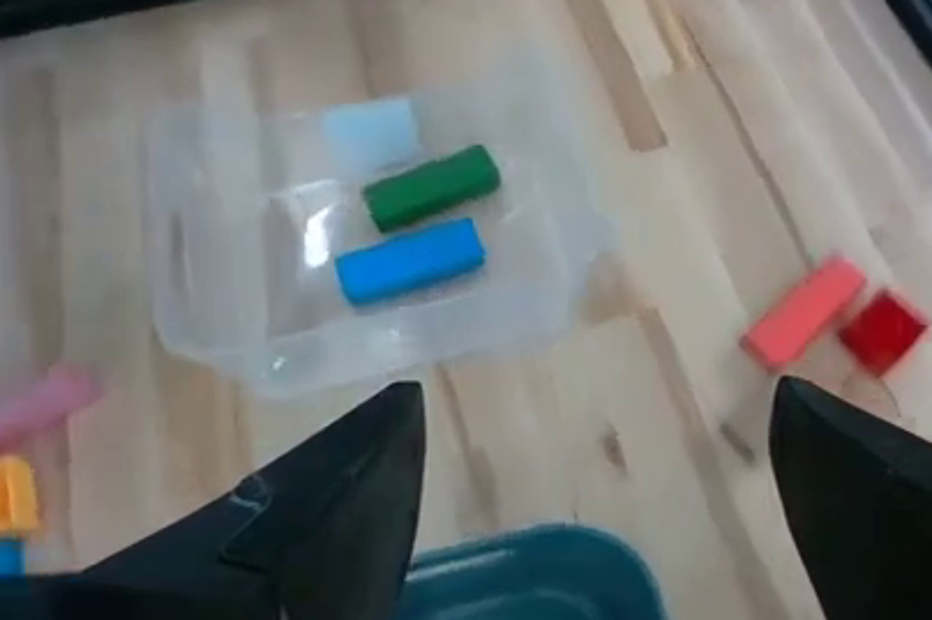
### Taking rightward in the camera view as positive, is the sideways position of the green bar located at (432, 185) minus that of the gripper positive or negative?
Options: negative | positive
negative

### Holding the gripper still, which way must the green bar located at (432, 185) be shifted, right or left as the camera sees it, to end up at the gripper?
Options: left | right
right

